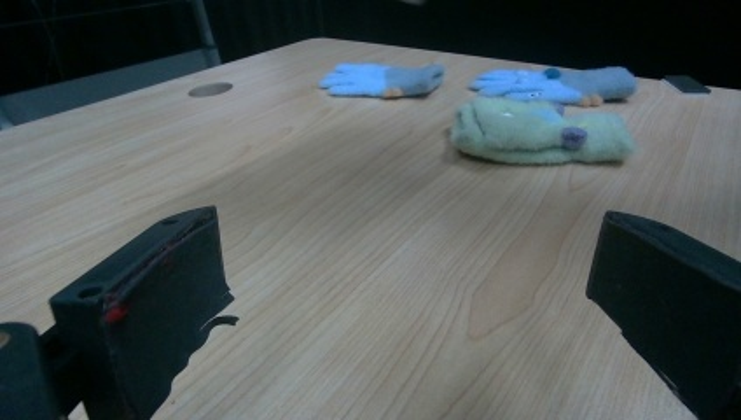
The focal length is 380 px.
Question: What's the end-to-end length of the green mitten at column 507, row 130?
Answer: approximately 0.115 m

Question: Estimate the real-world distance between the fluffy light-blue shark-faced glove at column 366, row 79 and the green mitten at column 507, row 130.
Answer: approximately 0.195 m

